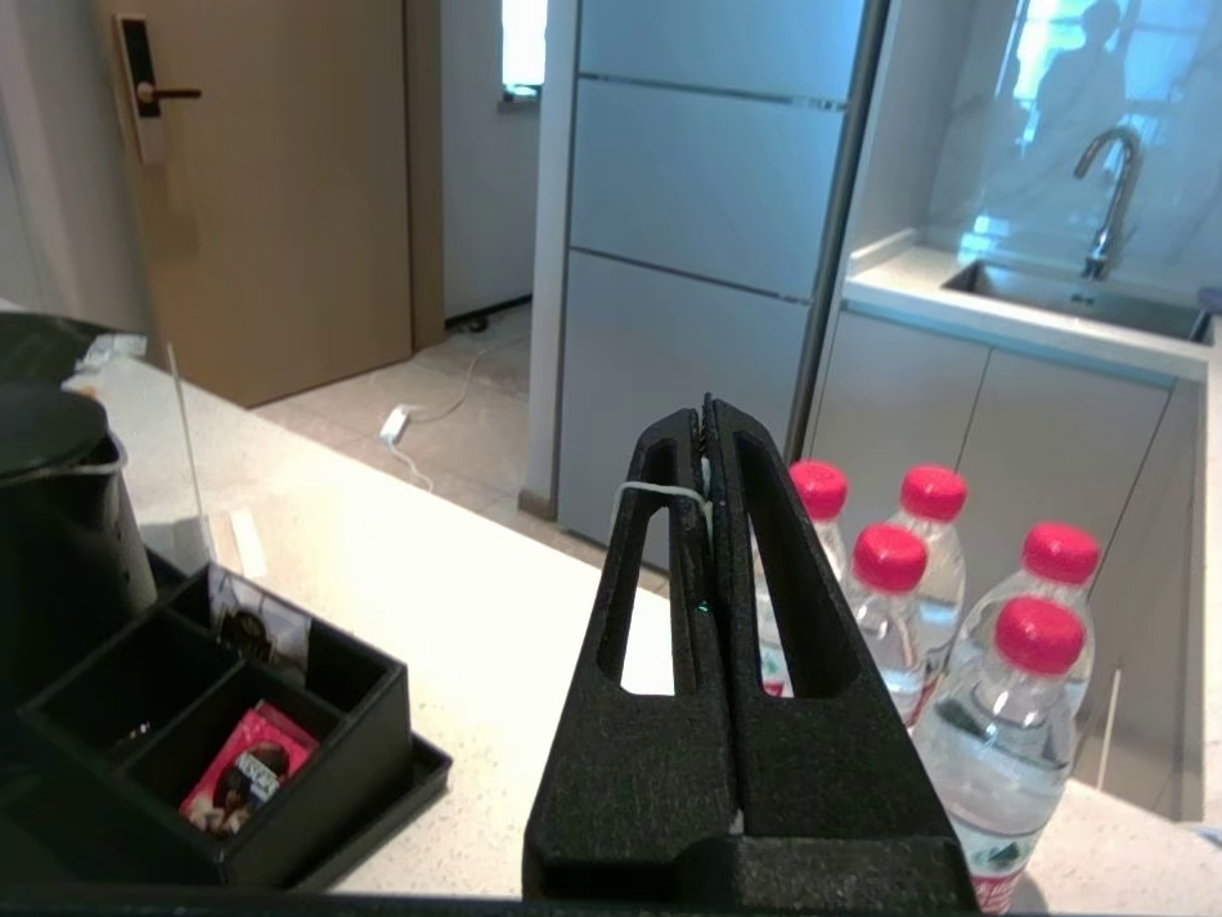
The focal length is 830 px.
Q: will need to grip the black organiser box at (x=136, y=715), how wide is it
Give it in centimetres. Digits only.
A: 18.0
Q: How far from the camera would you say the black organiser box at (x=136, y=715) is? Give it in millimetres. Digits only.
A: 484
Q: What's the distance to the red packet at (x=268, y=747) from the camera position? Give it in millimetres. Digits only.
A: 431
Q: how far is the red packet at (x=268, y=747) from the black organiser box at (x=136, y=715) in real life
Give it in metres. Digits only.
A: 0.115
